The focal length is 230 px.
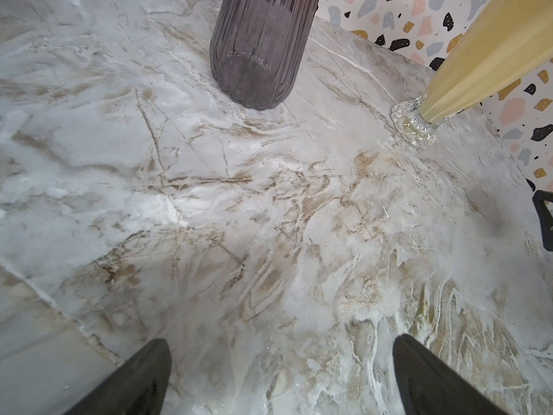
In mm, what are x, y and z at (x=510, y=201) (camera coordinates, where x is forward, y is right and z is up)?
(443, 455, 11)

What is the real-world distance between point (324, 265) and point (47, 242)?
0.214 m

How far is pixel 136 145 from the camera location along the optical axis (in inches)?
8.20

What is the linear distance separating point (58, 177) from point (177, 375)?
6.25 inches

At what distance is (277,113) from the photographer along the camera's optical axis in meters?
0.295

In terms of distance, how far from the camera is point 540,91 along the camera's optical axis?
1.835 feet

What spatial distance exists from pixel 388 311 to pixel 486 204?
323 mm

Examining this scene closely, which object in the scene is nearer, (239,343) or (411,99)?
(239,343)

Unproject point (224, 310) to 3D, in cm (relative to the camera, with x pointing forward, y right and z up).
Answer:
(17.7, -3.9, -7.4)

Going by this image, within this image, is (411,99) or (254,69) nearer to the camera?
(254,69)

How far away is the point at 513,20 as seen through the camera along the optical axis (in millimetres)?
252

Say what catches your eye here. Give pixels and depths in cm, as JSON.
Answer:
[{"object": "pale yellow wavy-rimmed vase", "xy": [491, 61], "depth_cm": 27.9}, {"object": "purple ribbed vase", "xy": [257, 54], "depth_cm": 23.5}]

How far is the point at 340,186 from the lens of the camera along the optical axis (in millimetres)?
282

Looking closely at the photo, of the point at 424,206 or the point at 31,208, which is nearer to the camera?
the point at 31,208

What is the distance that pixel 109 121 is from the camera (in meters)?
0.208

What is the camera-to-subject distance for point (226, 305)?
0.588ft

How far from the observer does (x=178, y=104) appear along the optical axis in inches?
9.62

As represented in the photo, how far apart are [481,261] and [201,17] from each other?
0.500 metres
